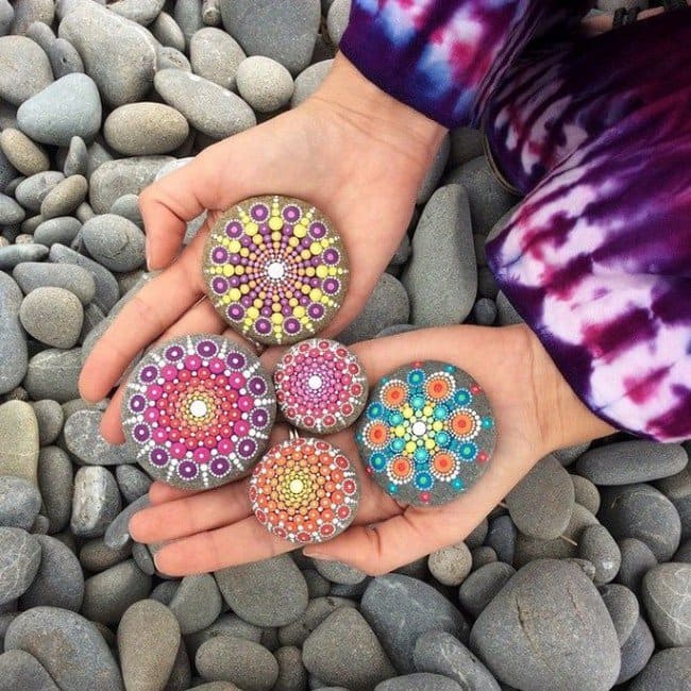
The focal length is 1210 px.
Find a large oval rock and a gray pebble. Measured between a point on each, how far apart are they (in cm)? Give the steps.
Large oval rock: at (554, 641), depth ≈ 51.5 cm
Gray pebble: at (442, 262), depth ≈ 60.1 cm
Gap in the image plane ≈ 17.2 cm
Depth gap = 60.1 - 51.5 = 8.6 cm
Straight-line distance = √(gap in the image plane² + depth gap²) = √(17.2² + 8.6²) = 19.2 cm
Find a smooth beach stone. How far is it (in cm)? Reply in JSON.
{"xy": [199, 411], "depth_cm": 50.7}
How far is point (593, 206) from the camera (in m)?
0.49
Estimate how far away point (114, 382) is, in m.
0.52
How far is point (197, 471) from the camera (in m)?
0.51
